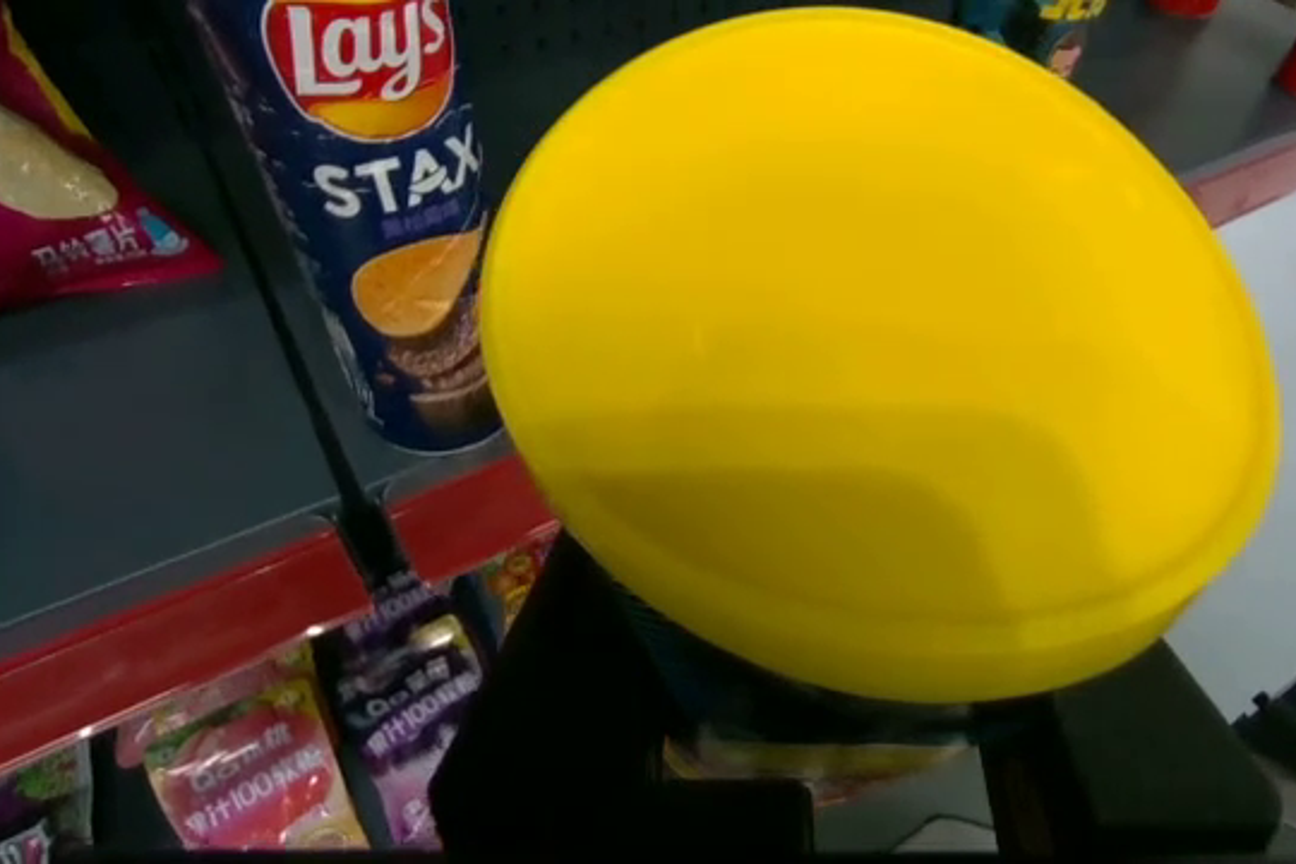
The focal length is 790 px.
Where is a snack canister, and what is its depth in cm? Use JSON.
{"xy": [339, 68], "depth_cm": 20.2}
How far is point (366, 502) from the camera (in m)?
0.297
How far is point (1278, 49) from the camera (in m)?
0.658
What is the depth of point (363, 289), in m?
0.254
